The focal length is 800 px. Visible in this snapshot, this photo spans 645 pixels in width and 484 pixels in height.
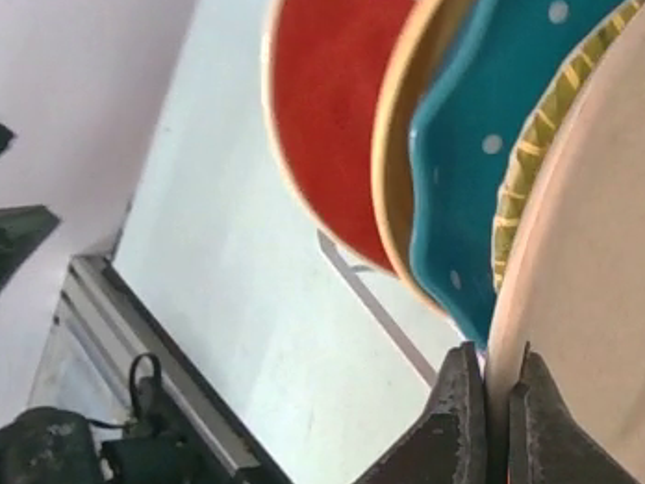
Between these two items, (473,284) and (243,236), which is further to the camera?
(243,236)

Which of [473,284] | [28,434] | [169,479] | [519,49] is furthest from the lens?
[169,479]

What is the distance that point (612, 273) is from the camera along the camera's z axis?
157mm

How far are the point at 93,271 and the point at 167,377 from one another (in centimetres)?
21.2

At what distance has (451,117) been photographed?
236 mm

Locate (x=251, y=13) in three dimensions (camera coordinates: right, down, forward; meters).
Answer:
(-0.054, -0.186, 0.692)

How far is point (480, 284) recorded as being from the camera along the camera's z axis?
11.06 inches

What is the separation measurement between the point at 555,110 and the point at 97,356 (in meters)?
0.697

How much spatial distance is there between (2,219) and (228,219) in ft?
0.943

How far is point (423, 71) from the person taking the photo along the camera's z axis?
23.2cm

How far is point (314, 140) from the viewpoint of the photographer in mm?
291

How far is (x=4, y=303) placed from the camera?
898 millimetres

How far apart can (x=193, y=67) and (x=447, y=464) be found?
70.4 cm

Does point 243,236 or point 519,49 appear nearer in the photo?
point 519,49

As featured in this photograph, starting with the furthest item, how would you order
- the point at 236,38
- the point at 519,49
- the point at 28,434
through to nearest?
1. the point at 236,38
2. the point at 28,434
3. the point at 519,49

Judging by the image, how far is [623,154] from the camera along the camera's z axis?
146 millimetres

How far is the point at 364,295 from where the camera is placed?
542mm

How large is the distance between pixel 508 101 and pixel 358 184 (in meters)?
0.085

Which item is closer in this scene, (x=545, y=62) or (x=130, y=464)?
(x=545, y=62)

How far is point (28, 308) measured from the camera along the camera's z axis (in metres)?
0.914

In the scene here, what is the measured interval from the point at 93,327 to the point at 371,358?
0.407 m

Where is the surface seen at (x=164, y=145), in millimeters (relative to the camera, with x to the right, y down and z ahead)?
(-138, -87, 787)

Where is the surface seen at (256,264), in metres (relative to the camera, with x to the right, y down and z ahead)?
(-0.047, 0.018, 0.648)
